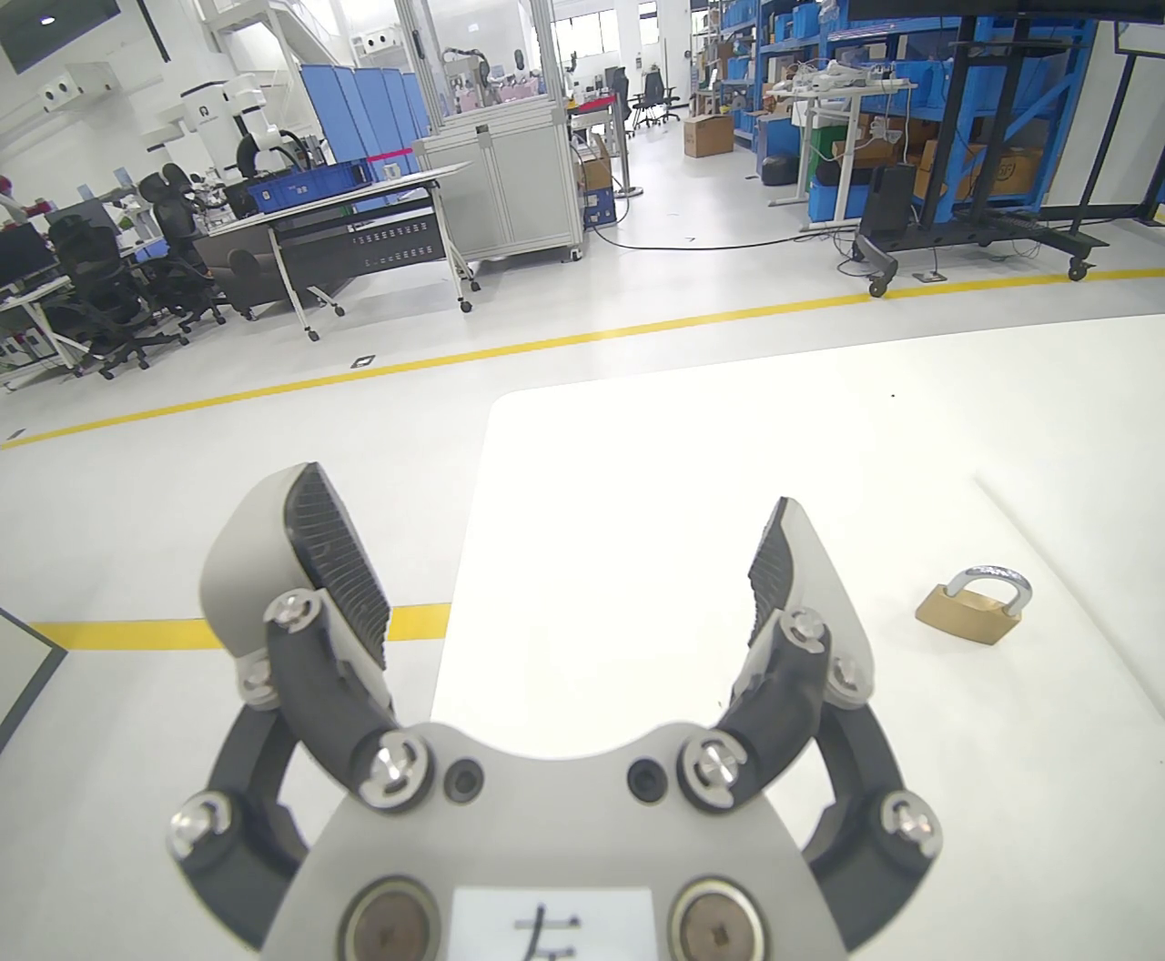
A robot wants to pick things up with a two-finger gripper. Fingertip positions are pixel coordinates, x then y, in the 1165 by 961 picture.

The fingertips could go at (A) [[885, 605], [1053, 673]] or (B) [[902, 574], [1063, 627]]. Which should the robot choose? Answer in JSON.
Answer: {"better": "B", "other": "misses"}

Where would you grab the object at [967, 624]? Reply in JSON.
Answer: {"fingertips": [[911, 577], [1054, 629]]}

